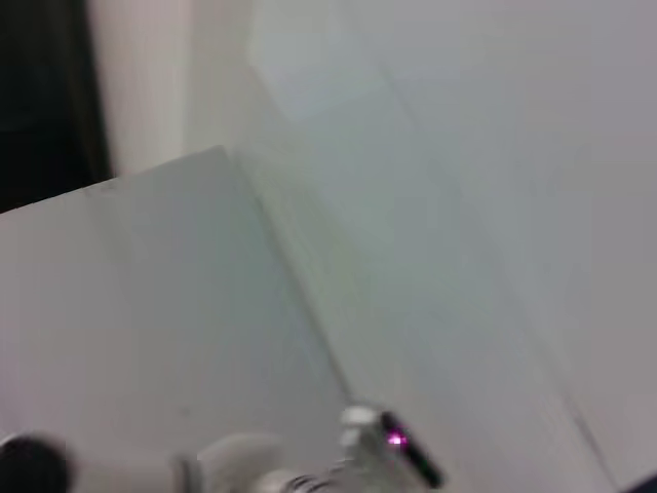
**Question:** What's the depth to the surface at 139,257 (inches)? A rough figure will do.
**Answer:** Around 63 in.

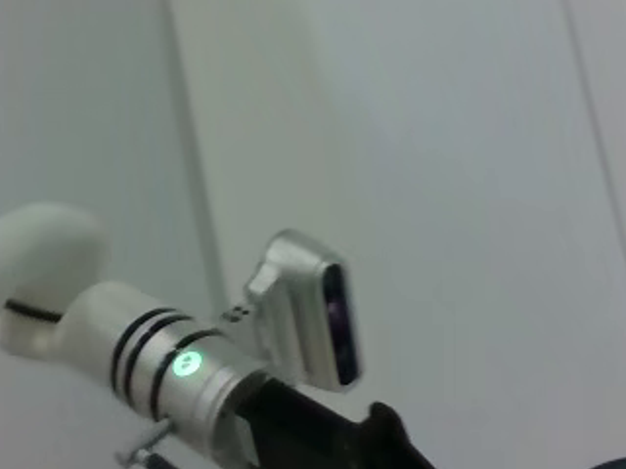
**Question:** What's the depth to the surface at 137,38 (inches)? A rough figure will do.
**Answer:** Around 66 in.

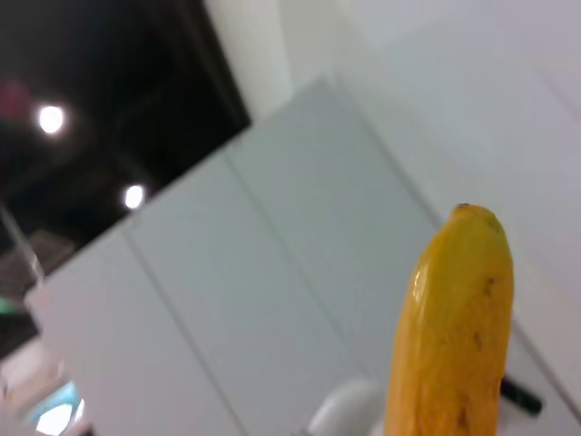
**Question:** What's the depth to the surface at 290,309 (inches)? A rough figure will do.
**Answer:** Around 61 in.

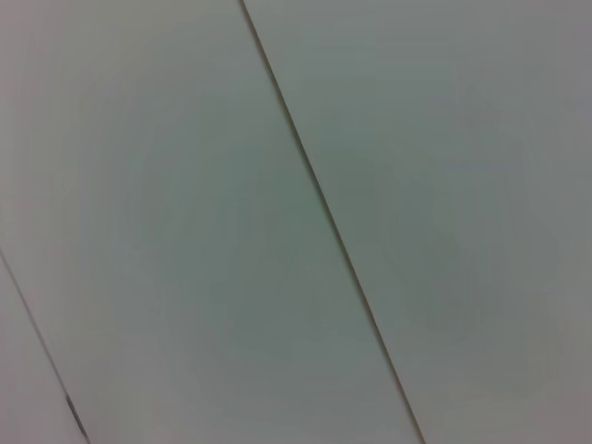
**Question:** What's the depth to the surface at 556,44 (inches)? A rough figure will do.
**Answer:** Around 14 in.

